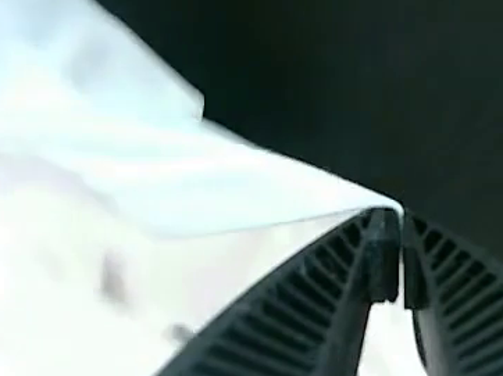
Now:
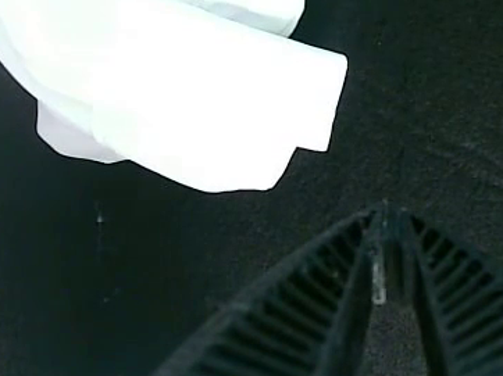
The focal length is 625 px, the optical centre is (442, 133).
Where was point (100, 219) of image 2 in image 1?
out of view
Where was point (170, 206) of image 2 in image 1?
out of view
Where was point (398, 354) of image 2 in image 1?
out of view
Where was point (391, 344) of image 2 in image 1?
out of view
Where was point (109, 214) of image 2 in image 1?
out of view
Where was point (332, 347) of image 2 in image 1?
on the gripper
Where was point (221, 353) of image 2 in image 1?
on the gripper
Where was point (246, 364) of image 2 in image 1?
on the gripper
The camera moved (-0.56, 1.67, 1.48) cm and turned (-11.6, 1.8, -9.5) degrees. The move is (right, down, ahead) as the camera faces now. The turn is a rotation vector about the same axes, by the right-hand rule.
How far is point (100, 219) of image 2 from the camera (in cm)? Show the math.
In image 1: out of view, so can't triangulate
Depth ≈ 26.0 cm
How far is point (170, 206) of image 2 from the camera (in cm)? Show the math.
In image 1: out of view, so can't triangulate
Depth ≈ 26.3 cm
